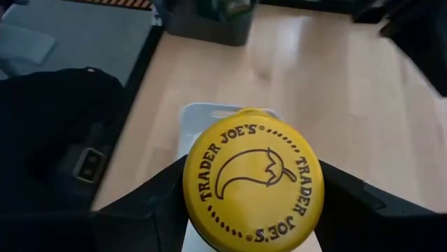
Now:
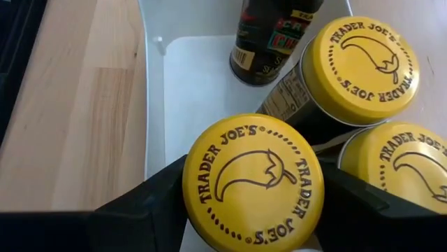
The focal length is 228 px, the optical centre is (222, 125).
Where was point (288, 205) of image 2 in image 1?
moved
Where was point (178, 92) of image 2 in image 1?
hidden
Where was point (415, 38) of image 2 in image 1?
[359, 151]
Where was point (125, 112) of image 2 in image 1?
hidden
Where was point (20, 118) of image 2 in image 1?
[116, 171]
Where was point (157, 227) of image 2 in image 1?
on the gripper
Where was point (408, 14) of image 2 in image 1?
[358, 133]
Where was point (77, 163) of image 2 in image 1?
hidden
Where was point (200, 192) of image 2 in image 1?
moved
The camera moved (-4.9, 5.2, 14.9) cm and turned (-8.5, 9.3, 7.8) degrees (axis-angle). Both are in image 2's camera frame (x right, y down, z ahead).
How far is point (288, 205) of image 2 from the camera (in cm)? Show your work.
In image 1: it moved, so can't triangulate
Estimated depth: about 6.8 cm
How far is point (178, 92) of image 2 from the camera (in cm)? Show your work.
In image 1: hidden, so can't triangulate
Estimated depth: about 19.7 cm
